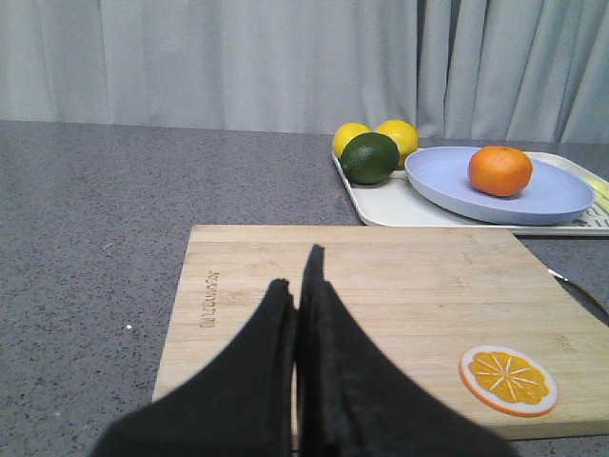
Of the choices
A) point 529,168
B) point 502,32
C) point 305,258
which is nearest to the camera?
point 305,258

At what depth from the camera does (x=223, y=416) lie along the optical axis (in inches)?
2.41

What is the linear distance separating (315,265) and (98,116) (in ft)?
2.514

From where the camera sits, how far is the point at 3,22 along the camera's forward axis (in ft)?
2.307

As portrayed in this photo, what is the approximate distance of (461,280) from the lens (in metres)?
0.405

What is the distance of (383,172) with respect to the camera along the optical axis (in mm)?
604

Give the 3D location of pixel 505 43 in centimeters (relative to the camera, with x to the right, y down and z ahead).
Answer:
(34.0, -27.8, 79.8)

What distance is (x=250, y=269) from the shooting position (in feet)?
1.303

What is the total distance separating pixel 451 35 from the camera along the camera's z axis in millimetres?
791

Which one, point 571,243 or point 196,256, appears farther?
point 571,243

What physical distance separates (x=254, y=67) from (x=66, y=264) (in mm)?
474

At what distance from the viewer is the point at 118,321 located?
353 mm

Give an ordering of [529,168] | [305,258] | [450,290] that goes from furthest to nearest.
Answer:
[529,168]
[305,258]
[450,290]

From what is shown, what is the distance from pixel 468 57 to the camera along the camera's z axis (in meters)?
0.803

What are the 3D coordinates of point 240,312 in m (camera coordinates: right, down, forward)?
(-0.048, 0.078, 0.344)

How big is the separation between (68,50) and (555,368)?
0.764 m

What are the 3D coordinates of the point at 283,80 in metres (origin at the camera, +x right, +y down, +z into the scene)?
(-0.038, -0.214, 0.790)

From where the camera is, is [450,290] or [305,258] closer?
[450,290]

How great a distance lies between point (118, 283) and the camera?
39.6 centimetres

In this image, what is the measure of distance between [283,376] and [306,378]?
0.64 inches

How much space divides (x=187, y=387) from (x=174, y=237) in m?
0.418

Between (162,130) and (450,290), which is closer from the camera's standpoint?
(450,290)

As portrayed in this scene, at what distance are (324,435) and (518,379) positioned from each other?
27.7 centimetres
